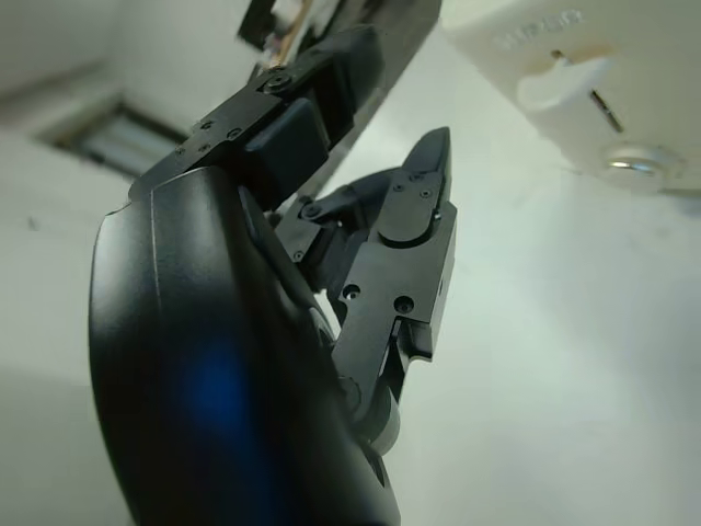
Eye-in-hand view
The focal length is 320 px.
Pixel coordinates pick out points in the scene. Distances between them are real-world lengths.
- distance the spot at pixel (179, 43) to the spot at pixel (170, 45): 9 cm
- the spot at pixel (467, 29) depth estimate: 15 cm
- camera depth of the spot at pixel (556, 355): 21 cm
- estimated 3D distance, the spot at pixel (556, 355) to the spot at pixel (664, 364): 5 cm
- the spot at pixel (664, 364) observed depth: 17 cm
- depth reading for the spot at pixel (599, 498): 17 cm
